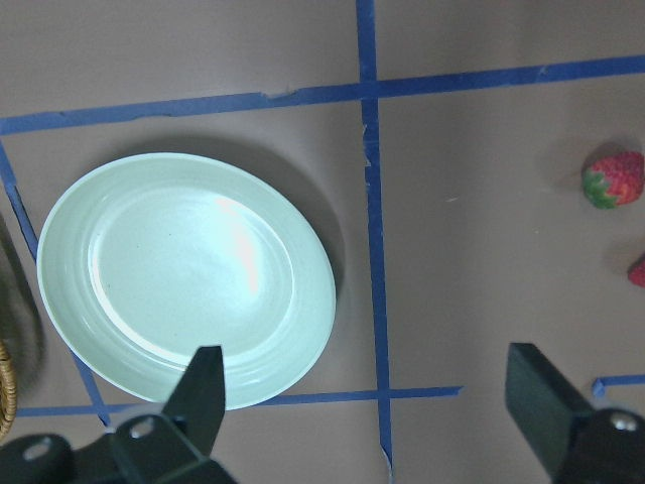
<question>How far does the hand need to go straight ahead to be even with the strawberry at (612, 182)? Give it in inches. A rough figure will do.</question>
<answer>5 inches</answer>
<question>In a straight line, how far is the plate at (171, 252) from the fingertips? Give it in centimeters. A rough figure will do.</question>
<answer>20 centimeters</answer>
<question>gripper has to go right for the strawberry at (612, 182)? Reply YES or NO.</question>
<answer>YES</answer>
